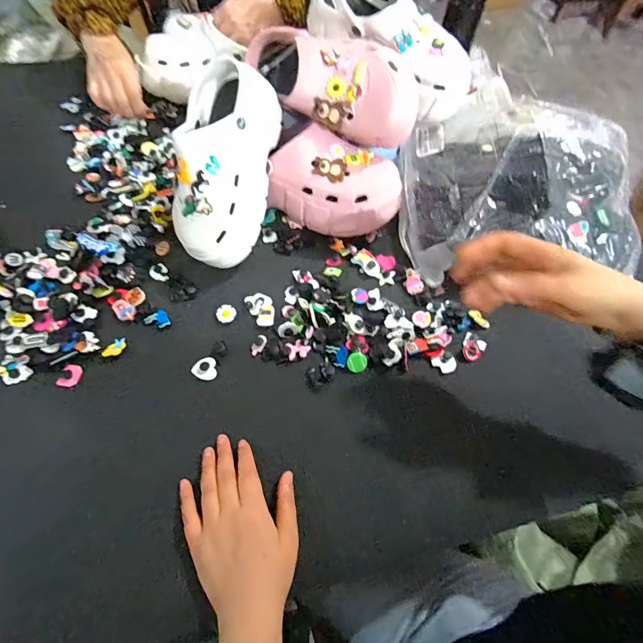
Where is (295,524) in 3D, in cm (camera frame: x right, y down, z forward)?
(-2.4, 19.1, 36.2)

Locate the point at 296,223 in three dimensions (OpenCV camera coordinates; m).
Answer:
(-0.037, -0.145, 0.571)

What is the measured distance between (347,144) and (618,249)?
37.1 centimetres

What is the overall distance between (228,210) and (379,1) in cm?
37.9

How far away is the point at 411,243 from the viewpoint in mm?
536

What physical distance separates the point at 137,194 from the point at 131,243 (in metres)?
0.10

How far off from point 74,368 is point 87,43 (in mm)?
549

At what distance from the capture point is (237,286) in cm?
52.4

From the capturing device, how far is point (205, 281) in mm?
526

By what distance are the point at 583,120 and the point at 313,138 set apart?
1.155 ft

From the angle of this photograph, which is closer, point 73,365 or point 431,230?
point 73,365

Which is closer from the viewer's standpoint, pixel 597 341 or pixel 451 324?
pixel 597 341

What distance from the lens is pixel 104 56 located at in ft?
2.04

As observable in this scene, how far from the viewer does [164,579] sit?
44.1 cm

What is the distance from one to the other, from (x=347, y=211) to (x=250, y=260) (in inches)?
6.03

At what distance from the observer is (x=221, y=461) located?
1.279 ft

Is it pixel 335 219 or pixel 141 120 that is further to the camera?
pixel 141 120

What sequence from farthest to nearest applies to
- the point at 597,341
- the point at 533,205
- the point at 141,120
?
1. the point at 141,120
2. the point at 533,205
3. the point at 597,341

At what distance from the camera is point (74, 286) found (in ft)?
1.63

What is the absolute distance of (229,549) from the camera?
33.4 centimetres

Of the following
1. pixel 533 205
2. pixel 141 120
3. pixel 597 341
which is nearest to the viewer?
pixel 597 341

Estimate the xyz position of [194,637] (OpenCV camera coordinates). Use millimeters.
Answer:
(-141, 352, 428)

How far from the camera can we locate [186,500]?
37.1 cm
